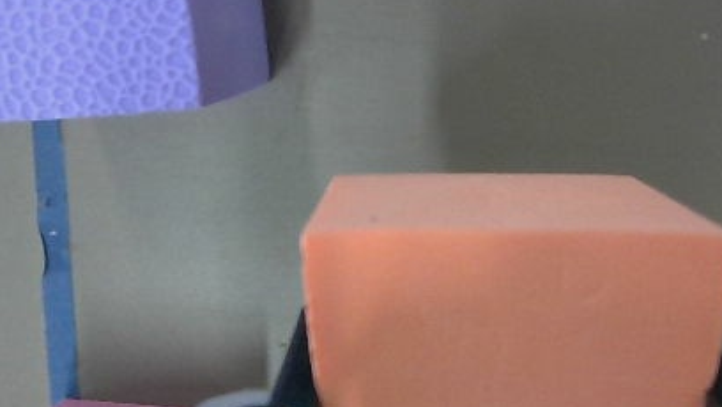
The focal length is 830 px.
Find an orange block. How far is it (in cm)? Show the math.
Position in the image: (519, 331)
Edge pixels: (315, 373), (714, 373)
Size in pixels = 714 − 315 = 399 px
Real size ≈ 5.8 cm
Distance = focal length × real size / size in pixels = 830 × 5.8 / 399 = 12.1 cm
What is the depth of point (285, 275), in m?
0.260
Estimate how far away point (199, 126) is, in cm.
25.3
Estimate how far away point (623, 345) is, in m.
0.118
